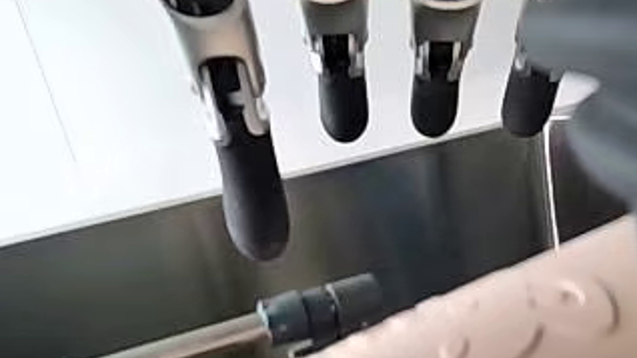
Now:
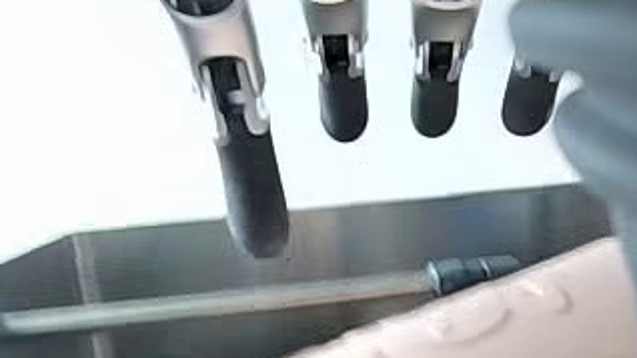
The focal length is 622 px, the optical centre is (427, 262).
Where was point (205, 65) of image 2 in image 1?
on the gripper
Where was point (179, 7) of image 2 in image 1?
on the gripper
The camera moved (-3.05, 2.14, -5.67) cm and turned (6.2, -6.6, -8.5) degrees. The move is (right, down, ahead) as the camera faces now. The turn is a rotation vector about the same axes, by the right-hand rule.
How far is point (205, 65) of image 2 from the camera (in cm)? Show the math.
Same point in image 1: it moves with the camera, so can't triangulate
Depth ≈ 11.8 cm
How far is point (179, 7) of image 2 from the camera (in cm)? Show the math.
Same point in image 1: it moves with the camera, so can't triangulate
Depth ≈ 10.8 cm
